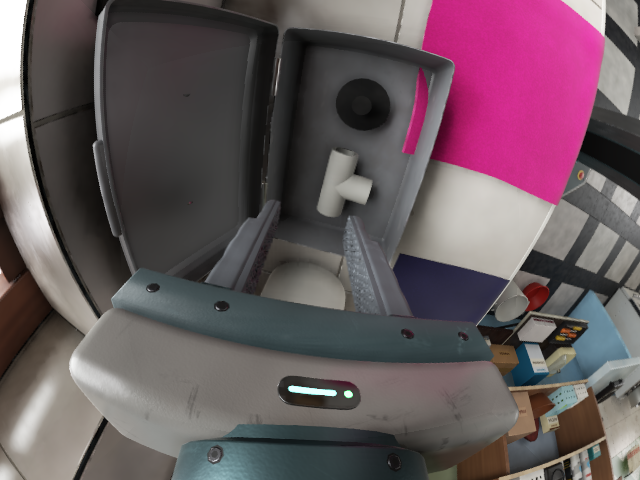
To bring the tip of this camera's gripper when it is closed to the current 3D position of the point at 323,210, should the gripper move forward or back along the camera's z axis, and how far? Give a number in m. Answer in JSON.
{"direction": "forward", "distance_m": 0.102}

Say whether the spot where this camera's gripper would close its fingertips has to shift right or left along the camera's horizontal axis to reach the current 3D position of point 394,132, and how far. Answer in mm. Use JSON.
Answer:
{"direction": "right", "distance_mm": 92}

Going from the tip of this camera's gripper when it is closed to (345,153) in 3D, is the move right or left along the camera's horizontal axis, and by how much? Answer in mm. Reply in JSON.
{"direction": "right", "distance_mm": 37}

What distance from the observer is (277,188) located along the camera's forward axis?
31.9cm

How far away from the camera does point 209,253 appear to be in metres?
0.274

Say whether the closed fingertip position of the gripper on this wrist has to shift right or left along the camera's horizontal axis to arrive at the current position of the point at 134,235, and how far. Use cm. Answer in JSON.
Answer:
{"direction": "left", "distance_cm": 15.1}

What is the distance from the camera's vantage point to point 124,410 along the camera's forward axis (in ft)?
0.117

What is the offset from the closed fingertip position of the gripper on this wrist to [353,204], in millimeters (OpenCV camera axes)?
(50, -31, 122)

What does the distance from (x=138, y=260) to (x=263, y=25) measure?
248mm

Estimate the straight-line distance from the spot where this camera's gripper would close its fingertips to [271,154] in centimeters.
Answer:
11.2

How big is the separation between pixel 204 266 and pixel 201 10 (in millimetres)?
246

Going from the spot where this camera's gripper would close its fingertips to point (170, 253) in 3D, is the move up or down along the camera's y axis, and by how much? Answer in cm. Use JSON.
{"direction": "down", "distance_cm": 2.9}

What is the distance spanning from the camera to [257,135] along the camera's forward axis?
25.2 cm

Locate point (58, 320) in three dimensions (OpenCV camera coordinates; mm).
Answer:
(-413, 127, 233)

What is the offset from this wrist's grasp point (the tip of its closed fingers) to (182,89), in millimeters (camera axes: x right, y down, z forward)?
(-105, -107, -48)

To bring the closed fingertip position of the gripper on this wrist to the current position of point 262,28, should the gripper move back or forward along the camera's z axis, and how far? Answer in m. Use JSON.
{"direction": "back", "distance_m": 0.023}

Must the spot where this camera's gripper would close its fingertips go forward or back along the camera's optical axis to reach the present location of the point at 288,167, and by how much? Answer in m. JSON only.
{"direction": "forward", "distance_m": 0.112}

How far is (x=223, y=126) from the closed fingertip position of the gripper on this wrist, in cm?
13.3

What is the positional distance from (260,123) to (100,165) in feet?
0.558

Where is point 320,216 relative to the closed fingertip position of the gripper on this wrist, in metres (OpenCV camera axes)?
(0.007, -0.017, 0.142)
